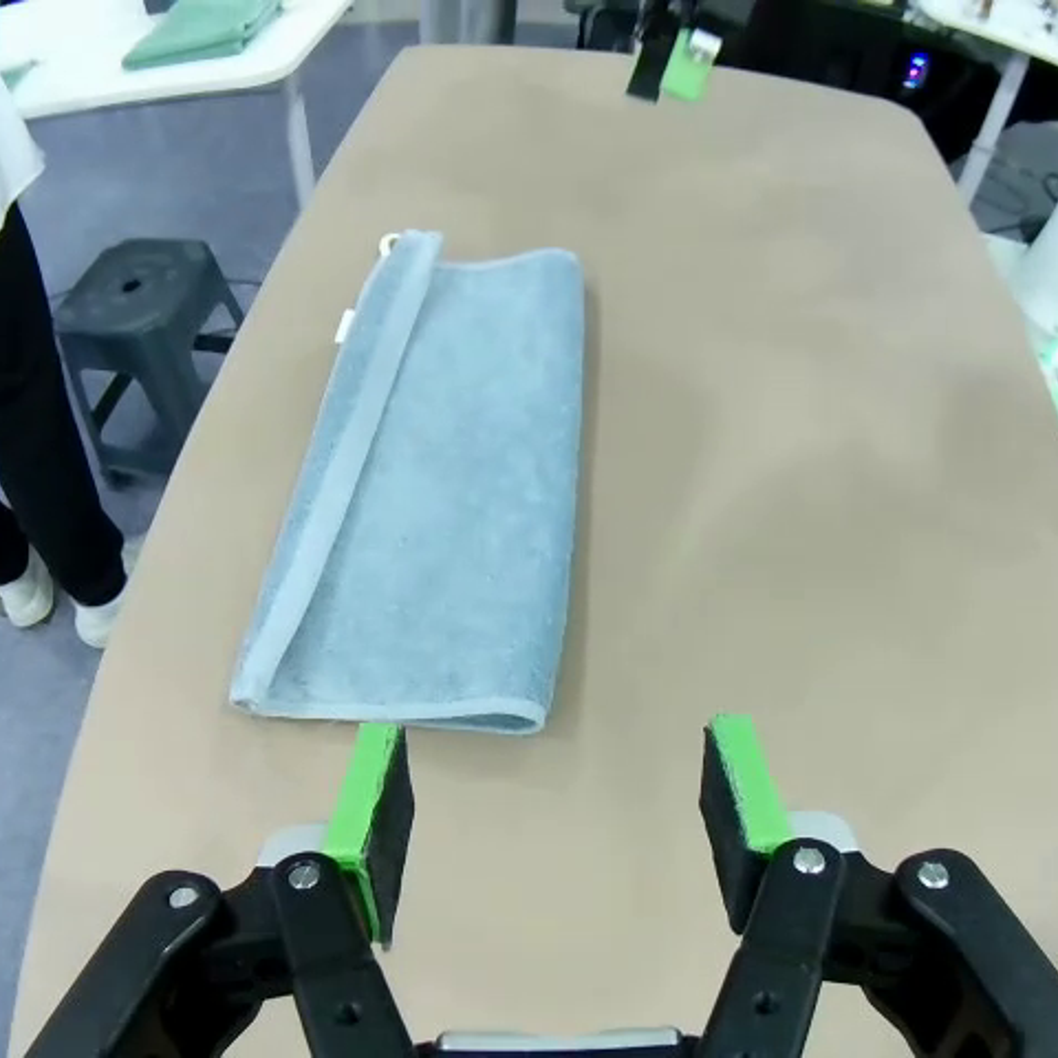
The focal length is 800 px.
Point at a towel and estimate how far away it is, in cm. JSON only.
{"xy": [413, 596], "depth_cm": 40.5}
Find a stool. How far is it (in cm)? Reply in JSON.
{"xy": [128, 320], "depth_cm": 117.5}
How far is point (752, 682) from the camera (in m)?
0.390
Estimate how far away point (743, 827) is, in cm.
10.9
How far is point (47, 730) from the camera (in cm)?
121.9
